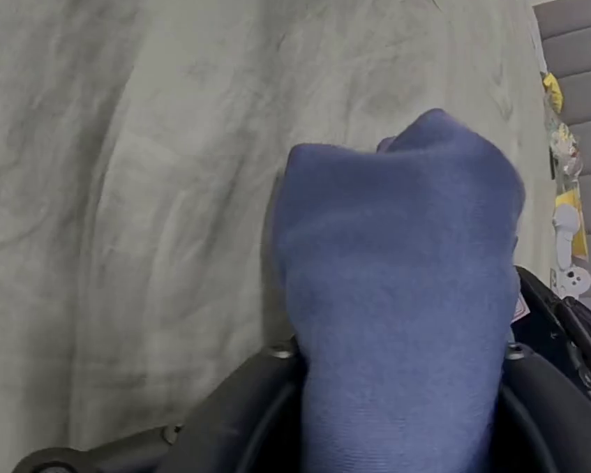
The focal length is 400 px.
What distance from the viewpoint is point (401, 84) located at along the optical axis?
17.2 cm

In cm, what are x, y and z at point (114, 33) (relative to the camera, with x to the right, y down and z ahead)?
(-4.0, -3.8, 7.1)

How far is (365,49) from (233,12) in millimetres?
72

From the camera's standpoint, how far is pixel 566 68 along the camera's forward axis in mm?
889

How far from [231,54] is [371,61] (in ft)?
0.252

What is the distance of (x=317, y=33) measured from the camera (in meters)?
0.124

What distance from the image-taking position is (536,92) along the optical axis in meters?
0.651

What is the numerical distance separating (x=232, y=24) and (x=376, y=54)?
8.1cm

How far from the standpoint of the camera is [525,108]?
51.1 centimetres

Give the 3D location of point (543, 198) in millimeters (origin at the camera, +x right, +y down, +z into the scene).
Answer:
(408, -51, 567)

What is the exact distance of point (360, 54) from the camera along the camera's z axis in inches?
5.72

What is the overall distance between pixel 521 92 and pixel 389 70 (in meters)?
0.460

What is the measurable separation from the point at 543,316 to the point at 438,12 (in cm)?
20.6

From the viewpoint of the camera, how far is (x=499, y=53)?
0.393 meters

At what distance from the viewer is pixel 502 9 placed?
0.470 meters

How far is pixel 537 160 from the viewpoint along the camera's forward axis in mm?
542

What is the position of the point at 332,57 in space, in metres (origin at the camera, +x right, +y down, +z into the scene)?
(0.011, -0.063, 0.131)
